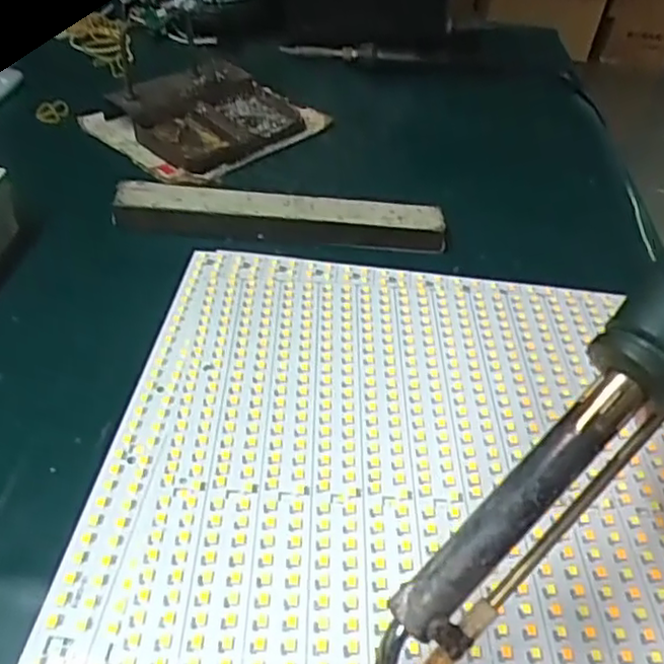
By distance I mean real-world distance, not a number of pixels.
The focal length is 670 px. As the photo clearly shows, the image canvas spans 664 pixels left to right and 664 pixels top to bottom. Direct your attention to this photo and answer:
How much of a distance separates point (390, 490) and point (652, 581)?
9.0cm

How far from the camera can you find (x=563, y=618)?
205mm

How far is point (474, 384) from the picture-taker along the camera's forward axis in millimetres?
276

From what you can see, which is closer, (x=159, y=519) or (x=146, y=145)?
(x=159, y=519)

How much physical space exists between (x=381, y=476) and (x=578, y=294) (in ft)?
0.492

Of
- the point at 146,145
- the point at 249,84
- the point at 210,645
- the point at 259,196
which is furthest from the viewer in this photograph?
the point at 249,84

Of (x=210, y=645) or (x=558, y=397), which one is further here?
(x=558, y=397)

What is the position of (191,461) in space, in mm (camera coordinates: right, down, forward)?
(-51, 47, 239)

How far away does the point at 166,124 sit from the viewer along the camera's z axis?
0.487m

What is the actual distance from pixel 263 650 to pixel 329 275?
180 mm

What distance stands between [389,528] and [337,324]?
103mm

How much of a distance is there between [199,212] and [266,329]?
0.136m

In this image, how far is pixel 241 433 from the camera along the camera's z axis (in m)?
0.251

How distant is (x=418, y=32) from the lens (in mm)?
580

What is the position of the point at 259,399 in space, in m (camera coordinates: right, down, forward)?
(-0.029, 0.027, 0.263)

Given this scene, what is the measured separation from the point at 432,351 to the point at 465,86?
371 millimetres

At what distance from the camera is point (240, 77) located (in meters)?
0.522

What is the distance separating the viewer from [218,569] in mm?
210

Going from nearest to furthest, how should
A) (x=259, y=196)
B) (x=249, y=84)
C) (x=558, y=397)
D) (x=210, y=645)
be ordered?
(x=210, y=645), (x=558, y=397), (x=259, y=196), (x=249, y=84)

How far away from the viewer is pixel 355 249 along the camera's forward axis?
0.410 metres

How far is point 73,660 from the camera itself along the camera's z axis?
189mm

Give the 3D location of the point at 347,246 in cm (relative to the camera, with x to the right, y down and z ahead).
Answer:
(0.9, -5.2, 40.8)

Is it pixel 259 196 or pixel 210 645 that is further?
pixel 259 196
